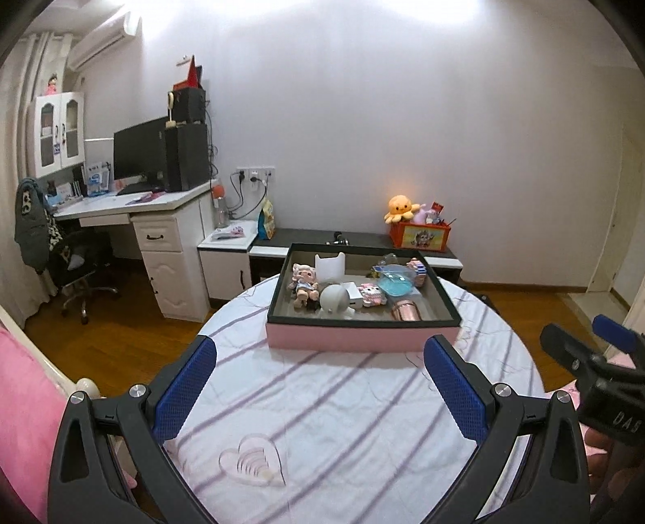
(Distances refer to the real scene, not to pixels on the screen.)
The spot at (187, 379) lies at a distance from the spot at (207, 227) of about 4.8 feet.
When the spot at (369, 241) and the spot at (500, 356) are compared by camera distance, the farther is the spot at (369, 241).
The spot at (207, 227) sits 4.5 feet from the camera.
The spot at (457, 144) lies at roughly 4.3 feet from the camera.
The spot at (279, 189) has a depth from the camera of 4.9 feet.
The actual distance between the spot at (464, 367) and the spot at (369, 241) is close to 4.7 feet.
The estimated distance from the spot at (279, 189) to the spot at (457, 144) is 3.9 feet.
